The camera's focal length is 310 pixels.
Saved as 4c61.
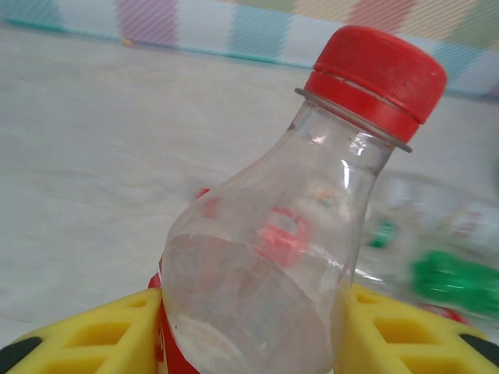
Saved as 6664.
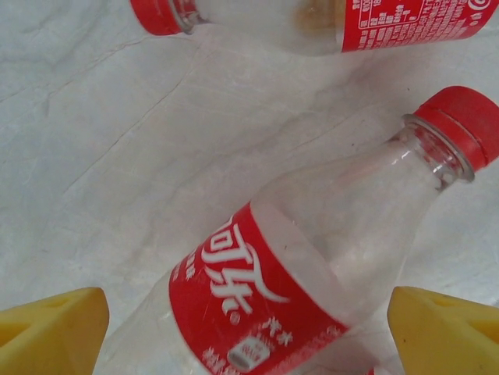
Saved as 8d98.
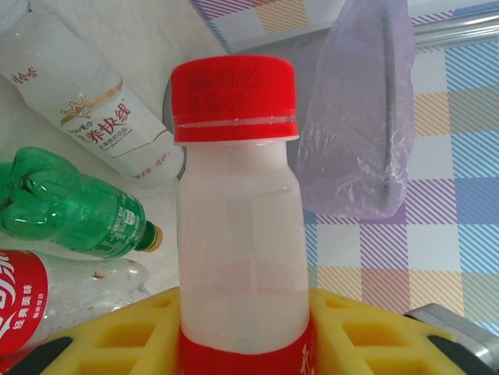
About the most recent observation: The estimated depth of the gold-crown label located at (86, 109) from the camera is 22.3 cm.
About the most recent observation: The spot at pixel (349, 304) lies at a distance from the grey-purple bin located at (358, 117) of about 26.1 cm.
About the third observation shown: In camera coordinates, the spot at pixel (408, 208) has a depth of 60.8 cm.
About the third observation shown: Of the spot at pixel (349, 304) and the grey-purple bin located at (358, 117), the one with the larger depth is the grey-purple bin located at (358, 117).
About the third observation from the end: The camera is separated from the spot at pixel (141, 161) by 40.0 cm.
